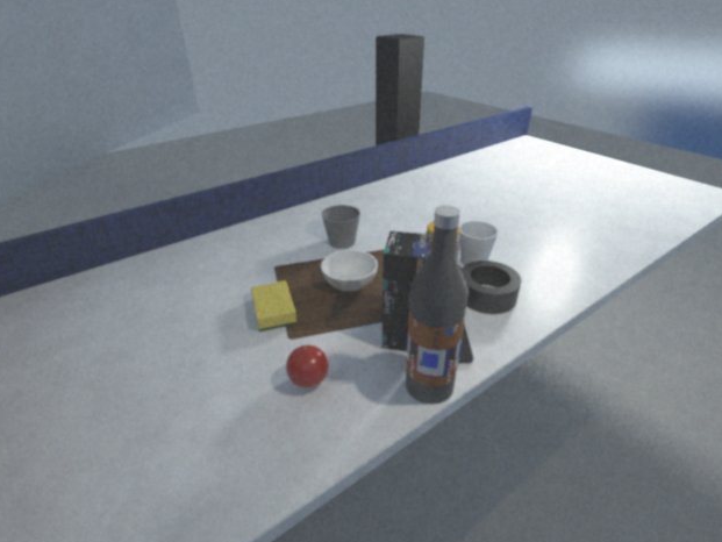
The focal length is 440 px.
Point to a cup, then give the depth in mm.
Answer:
(477, 245), 919 mm

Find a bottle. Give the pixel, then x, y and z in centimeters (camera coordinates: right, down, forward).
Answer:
(436, 315), at (9.7, 5.7, 56.5)

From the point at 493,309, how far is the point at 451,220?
0.37m

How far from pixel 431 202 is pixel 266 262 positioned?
1.683 feet

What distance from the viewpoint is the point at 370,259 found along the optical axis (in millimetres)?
926

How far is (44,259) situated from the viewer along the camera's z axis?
92.1cm

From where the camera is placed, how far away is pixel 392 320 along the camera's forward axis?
0.72 metres

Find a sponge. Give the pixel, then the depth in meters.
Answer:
(273,306), 0.812 meters

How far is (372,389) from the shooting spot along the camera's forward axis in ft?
2.25

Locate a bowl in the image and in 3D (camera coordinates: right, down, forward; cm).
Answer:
(349, 269), at (-2.5, -0.4, 94.7)

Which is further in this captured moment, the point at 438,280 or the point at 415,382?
the point at 415,382

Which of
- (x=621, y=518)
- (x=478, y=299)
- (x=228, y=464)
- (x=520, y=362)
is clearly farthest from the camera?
(x=621, y=518)

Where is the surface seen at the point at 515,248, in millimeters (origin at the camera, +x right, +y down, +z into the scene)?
(363, -53, 1032)

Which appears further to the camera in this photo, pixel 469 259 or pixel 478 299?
pixel 469 259

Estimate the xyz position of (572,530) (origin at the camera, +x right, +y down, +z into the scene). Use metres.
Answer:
(0.651, 0.799, 1.354)

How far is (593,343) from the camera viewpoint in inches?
80.20

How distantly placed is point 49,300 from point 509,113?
154.0 cm

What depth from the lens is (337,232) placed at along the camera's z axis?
3.300 feet

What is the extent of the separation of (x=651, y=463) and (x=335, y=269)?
4.590 ft

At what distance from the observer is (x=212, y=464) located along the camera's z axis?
0.58 m

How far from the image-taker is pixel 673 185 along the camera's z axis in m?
1.32
